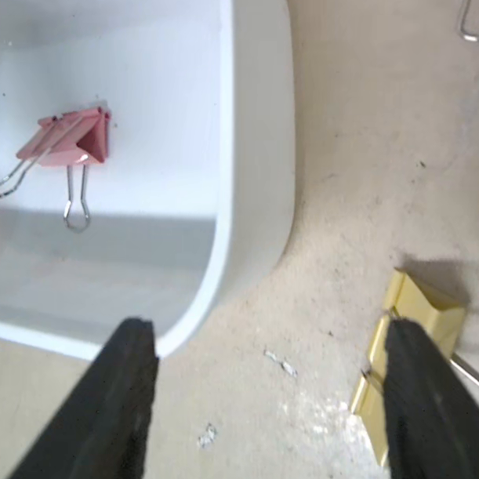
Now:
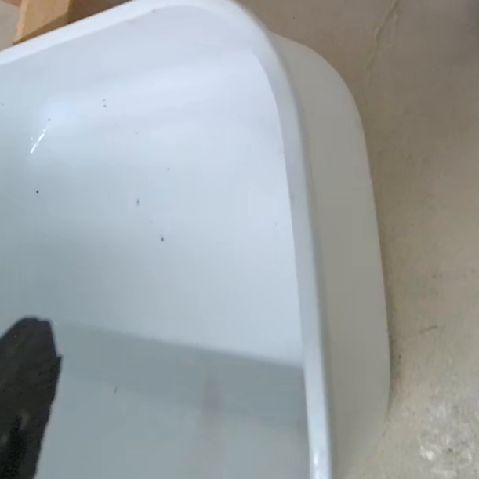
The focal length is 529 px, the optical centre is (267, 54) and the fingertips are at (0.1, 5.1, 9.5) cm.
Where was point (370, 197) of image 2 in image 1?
[290, 71]
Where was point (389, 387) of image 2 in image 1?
[291, 225]
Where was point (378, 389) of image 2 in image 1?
[280, 222]
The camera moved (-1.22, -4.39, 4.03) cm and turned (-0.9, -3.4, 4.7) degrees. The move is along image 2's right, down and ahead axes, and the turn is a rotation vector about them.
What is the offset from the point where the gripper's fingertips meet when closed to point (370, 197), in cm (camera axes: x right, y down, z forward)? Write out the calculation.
In image 1: (290, 71)
Lens distortion: small
With the camera's turn undone = (290, 71) rotated by (0.9, 3.4, -4.7) degrees = (323, 60)
Disparity in y = 60 - 197 = -137 px
Pixels from centre = 60 - 54 = 6 px
Depth = (focal length * move down - pixels from centre * move ahead) / disparity = (529 * (-4.39) - 6 * 4.03) / (-137) = (-2322.31 - 24.18) / (-137) = -2346.49 / (-137) = 17.1 cm
Right of the camera ≈ 3.3 cm
Down from the camera ≈ 4.3 cm
Offset = (right, down, depth) - fingertips = (3.3, 4.3, 17.1) - (0.1, 5.1, 9.5) = (3.2, -0.8, 7.6) cm
If I closed now, would that point be between the fingertips? no
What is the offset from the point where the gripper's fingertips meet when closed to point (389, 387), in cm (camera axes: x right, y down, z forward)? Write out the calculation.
In image 1: (291, 225)
Lens distortion: small
With the camera's turn undone = (291, 225) rotated by (0.9, 3.4, -4.7) degrees = (336, 213)
Disparity in y = 213 - 387 = -174 px
Pixels from centre = 213 - 54 = 159 px
Depth = (focal length * move down - pixels from centre * move ahead) / disparity = (529 * (-4.39) - 159 * 4.03) / (-174) = (-2322.31 - 640.77) / (-174) = -2963.08 / (-174) = 17.0 cm
Right of the camera ≈ 3.9 cm
Down from the camera ≈ 10.0 cm
Offset = (right, down, depth) - fingertips = (3.9, 10.0, 17.0) - (0.1, 5.1, 9.5) = (3.8, 4.9, 7.5) cm
If I closed now, would that point be between the fingertips? no
